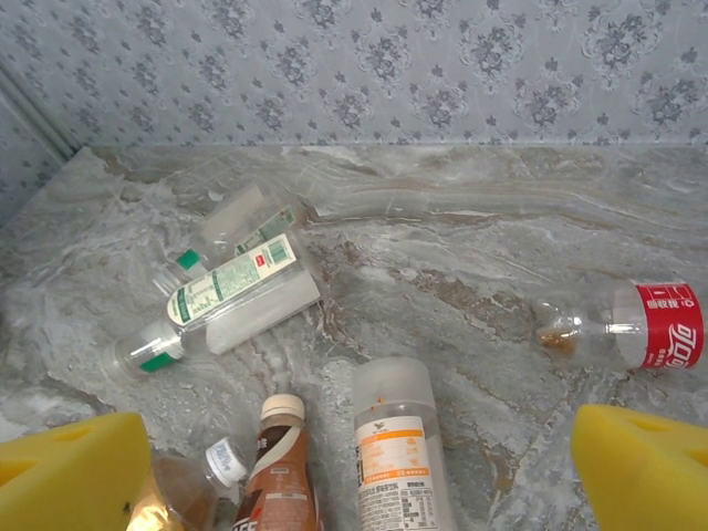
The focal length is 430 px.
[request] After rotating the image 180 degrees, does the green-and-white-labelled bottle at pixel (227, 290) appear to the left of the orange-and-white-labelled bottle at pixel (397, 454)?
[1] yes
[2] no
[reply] [2]
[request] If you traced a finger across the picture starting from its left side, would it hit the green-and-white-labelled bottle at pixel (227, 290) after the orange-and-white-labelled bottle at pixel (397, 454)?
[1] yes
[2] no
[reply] [2]
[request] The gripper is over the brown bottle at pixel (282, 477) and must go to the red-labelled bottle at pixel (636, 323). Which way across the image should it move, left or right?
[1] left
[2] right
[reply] [2]
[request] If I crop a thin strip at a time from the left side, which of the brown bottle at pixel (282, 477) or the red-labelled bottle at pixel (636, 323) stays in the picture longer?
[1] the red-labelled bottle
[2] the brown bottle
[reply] [1]
